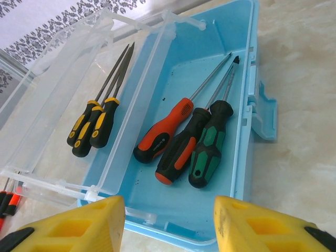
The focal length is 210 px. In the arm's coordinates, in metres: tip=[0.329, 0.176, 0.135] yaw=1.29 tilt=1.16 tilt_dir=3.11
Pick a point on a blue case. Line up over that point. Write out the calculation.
Blue case: at (197, 65)
Where the gripper would land: (236, 241)
Gap right in the image ≈ -0.010 m
Gap up in the image ≈ 0.245 m
Image right, in the arm's axes = (cos(yaw), sin(yaw)) = (cos(1.29), sin(1.29)) = (0.277, 0.961)
Image up, in the arm's axes = (-sin(yaw), cos(yaw)) = (-0.961, 0.277)
Move = gap right × image right + gap up × image up = -0.010 × (0.277, 0.961) + 0.245 × (-0.961, 0.277) = (-0.238, 0.058) m
New position = tip + move = (0.329, 0.176) + (-0.238, 0.058) = (0.091, 0.234) m
Length of the move = √((-0.238)² + 0.058²) = 0.245 m
Already lined up (within 0.02 m)? 0.245 ≥ 0.02, so no
